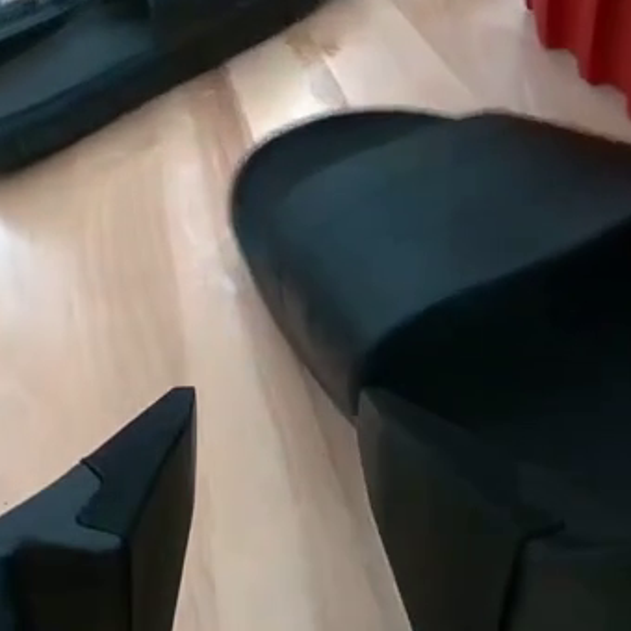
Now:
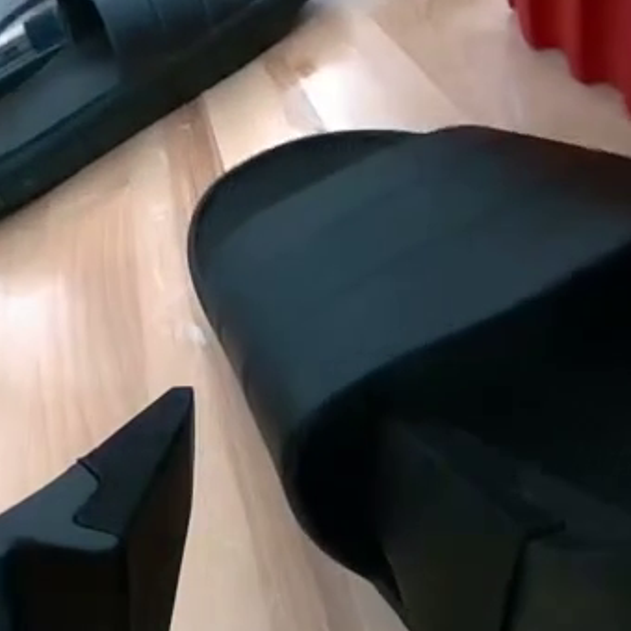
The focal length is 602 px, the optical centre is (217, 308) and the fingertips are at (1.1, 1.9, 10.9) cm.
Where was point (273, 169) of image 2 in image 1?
[311, 139]
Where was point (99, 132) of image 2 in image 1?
[126, 91]
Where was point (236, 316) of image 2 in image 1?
[299, 262]
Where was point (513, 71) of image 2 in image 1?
[526, 67]
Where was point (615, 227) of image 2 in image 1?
[621, 204]
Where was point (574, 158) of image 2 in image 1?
[589, 145]
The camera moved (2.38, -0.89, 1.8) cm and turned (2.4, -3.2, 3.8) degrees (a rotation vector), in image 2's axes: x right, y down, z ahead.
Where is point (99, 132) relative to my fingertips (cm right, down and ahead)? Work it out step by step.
Same point in image 1: (126, 91)
Lens distortion: small
Without the rotation = (126, 91) rotated by (-2.4, 3.2, -3.8) degrees = (148, 126)
Disparity in x = 148 − 99 = 49 px
Pixels from centre = 148 − 217 = -69 px
Depth = (focal length × move right − pixels from centre × move ahead) ÷ disparity = (602 × 2.38 − (-69) × 1.8) ÷ 49 = (1432.76 − (-124.2)) ÷ 49 = 1556.96 ÷ 49 = 31.8 cm
Right of the camera = (x − centre x) × depth ÷ focal length = (99 − 217) × 31.8 ÷ 602 = -6.2 cm
Down from the camera = (y − centre y) × depth ÷ focal length = (132 − 308) × 31.8 ÷ 602 = -9.3 cm
From the fingertips = (right, down, depth) − fingertips = (-6.2, -9.3, 31.8) − (1.1, 1.9, 10.9) = (-7.3, -11.2, 20.9) cm
If I closed now, would that point be between the fingertips? no
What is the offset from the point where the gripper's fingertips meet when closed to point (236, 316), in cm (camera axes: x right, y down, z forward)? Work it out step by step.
Same point in image 1: (299, 262)
Lens distortion: small
Without the rotation = (299, 262) rotated by (-2.4, 3.2, -3.8) degrees = (331, 281)
Disparity in x = 331 − 236 = 95 px
Pixels from centre = 331 − 217 = 114 px
Depth = (focal length × move right − pixels from centre × move ahead) ÷ disparity = (602 × 2.38 − 114 × 1.8) ÷ 95 = (1432.76 − 205.2) ÷ 95 = 1227.56 ÷ 95 = 12.9 cm
Right of the camera = (x − centre x) × depth ÷ focal length = (236 − 217) × 12.9 ÷ 602 = 0.4 cm
Down from the camera = (y − centre y) × depth ÷ focal length = (316 − 308) × 12.9 ÷ 602 = 0.2 cm
From the fingertips = (right, down, depth) − fingertips = (0.4, 0.2, 12.9) − (1.1, 1.9, 10.9) = (-0.7, -1.7, 2.0) cm
If I closed now, would that point be between the fingertips? no
